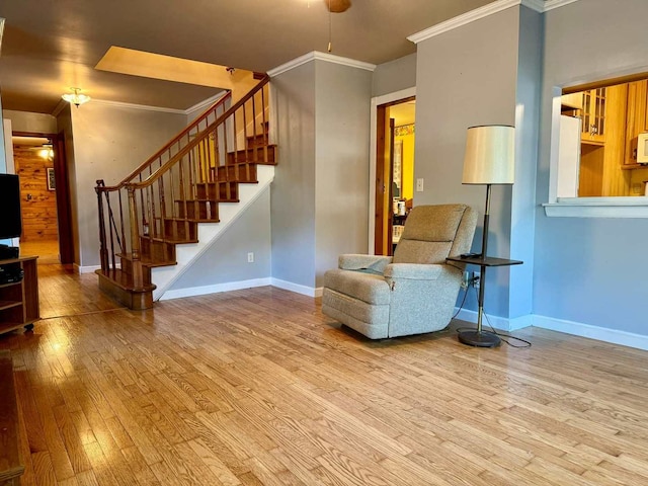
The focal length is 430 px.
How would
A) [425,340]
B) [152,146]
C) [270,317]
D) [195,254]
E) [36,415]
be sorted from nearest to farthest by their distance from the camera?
[36,415] < [425,340] < [270,317] < [195,254] < [152,146]

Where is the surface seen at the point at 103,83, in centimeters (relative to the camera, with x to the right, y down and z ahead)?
(-274, -198, 534)

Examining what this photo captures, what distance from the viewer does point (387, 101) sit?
15.2 ft

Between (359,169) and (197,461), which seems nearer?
(197,461)

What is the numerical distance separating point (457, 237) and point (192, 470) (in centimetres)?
231

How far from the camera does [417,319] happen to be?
305 cm

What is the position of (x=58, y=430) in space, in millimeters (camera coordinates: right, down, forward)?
(-1175, 831, 1899)

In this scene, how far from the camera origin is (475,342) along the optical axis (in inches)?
116

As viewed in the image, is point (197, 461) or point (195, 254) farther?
point (195, 254)

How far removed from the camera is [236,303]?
432 centimetres

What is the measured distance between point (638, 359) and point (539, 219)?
118 cm

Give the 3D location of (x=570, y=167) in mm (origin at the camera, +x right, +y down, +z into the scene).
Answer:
(1973, -604, 3438)

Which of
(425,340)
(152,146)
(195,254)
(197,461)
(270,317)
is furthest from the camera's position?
(152,146)

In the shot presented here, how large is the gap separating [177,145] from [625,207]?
230 inches

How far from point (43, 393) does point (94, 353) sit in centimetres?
61

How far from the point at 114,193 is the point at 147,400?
504 centimetres

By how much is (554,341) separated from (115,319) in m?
3.52

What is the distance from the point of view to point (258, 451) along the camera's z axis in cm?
174

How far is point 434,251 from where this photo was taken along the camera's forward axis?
3.26 metres

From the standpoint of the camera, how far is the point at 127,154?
6.54 metres

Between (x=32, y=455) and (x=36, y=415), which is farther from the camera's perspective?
(x=36, y=415)

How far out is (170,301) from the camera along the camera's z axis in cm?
441

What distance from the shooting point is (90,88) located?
18.3 ft
